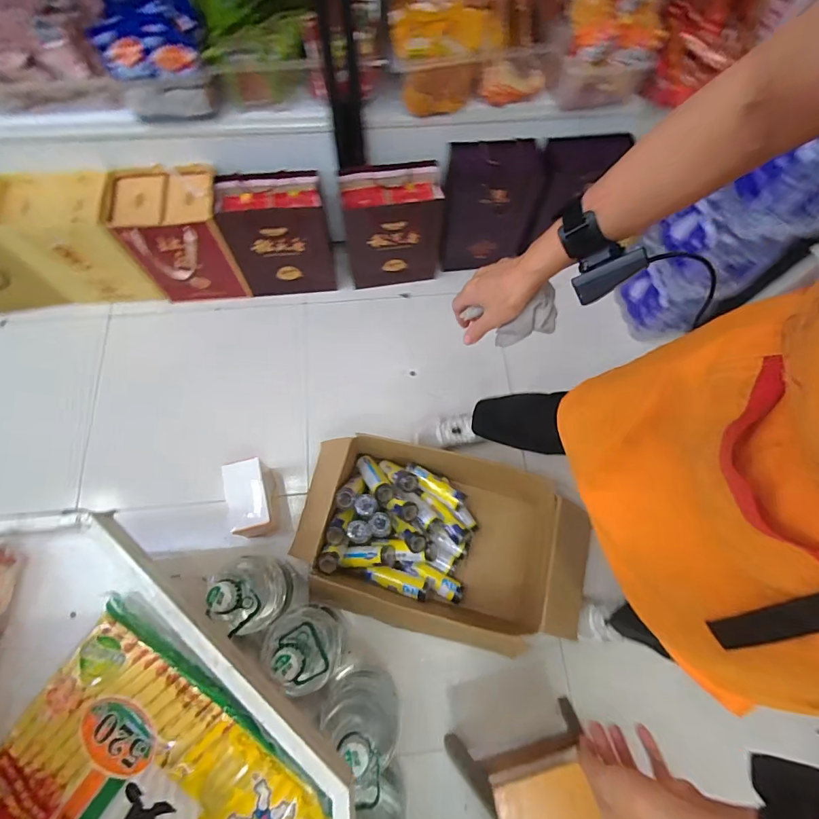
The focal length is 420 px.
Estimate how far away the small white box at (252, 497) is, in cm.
107.2
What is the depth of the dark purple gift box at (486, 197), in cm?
126.5
